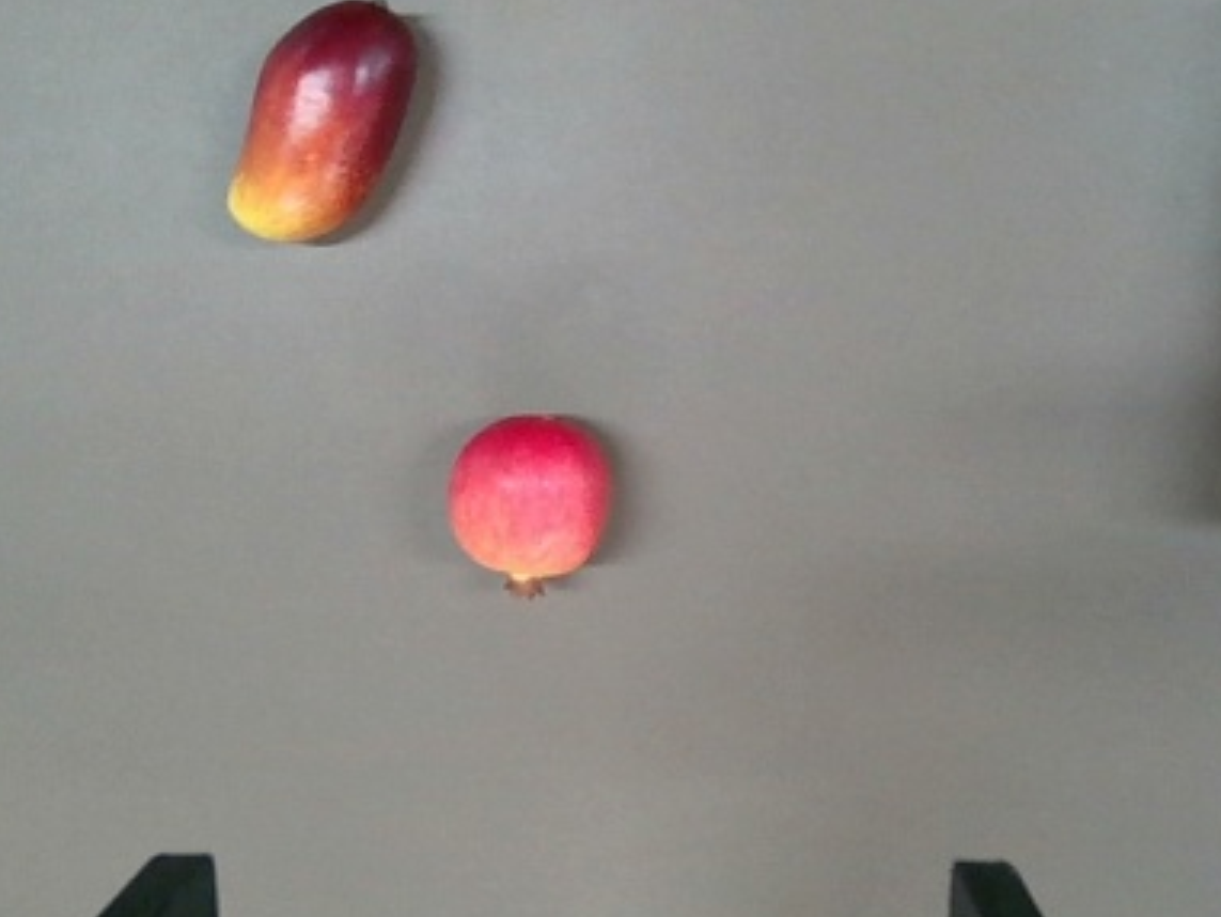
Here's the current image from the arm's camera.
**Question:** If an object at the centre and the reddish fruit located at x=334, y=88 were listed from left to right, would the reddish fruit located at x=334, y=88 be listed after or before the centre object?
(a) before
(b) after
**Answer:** a

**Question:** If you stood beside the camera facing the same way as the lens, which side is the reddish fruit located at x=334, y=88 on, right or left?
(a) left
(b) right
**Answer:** a

